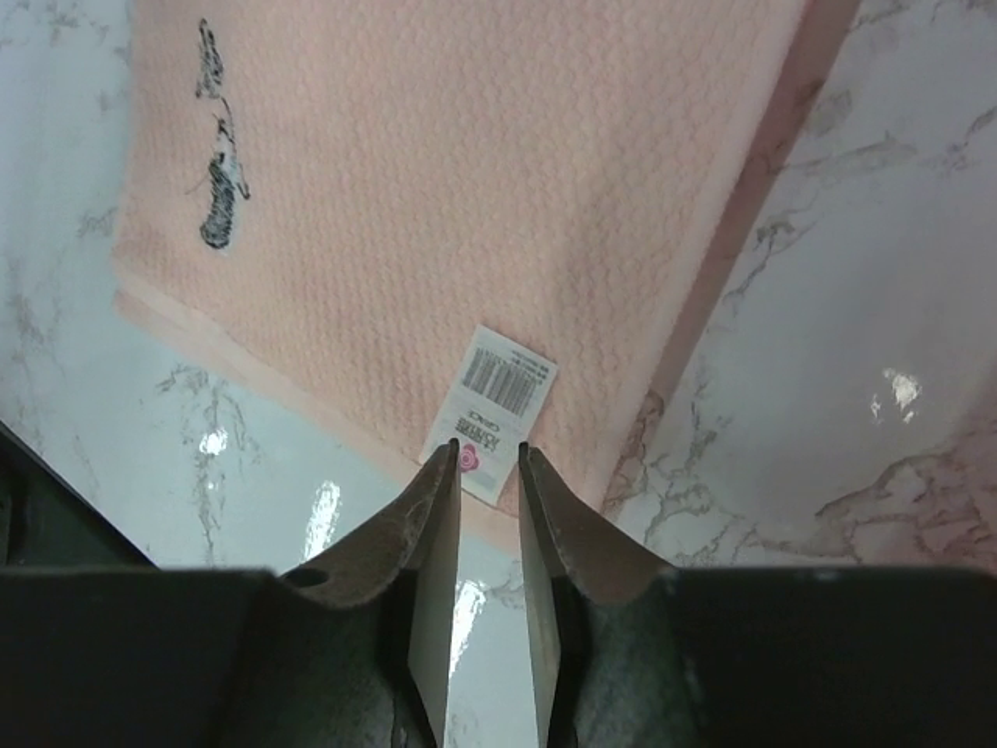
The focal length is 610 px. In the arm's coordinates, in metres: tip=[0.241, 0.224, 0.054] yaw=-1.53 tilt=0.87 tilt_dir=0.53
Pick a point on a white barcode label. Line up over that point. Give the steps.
White barcode label: at (496, 396)
Spot straight below the gripper: (560, 426)
Gap right in the picture ≈ -0.023 m
Gap up in the picture ≈ 0.008 m
Picture right, in the arm's axes = (cos(yaw), sin(yaw)) = (cos(-1.53), sin(-1.53)) = (0.041, -0.999)
Picture up, in the arm's axes = (-sin(yaw), cos(yaw)) = (0.999, 0.041)
Move = gap right × picture right + gap up × picture up = -0.023 × (0.041, -0.999) + 0.008 × (0.999, 0.041) = (0.007, 0.023) m
Goal = tip + move = (0.241, 0.224) + (0.007, 0.023) = (0.248, 0.247) m
Distance to move = √(0.007² + 0.023²) = 0.024 m
Lined up already (within 0.02 m)? 0.024 ≥ 0.02, so no
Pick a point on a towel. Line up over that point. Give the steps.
Towel: at (365, 183)
Spot straight below the gripper: (560, 426)
Gap right in the picture ≈ -0.074 m
Gap up in the picture ≈ 0.080 m
Picture right, in the arm's axes = (cos(yaw), sin(yaw)) = (cos(-1.53), sin(-1.53)) = (0.041, -0.999)
Picture up, in the arm's axes = (-sin(yaw), cos(yaw)) = (0.999, 0.041)
Move = gap right × picture right + gap up × picture up = -0.074 × (0.041, -0.999) + 0.080 × (0.999, 0.041) = (0.077, 0.077) m
Goal = tip + move = (0.241, 0.224) + (0.077, 0.077) = (0.318, 0.301) m
Distance to move = √(0.077² + 0.077²) = 0.109 m
Lined up already (within 0.02 m)? 0.109 ≥ 0.02, so no
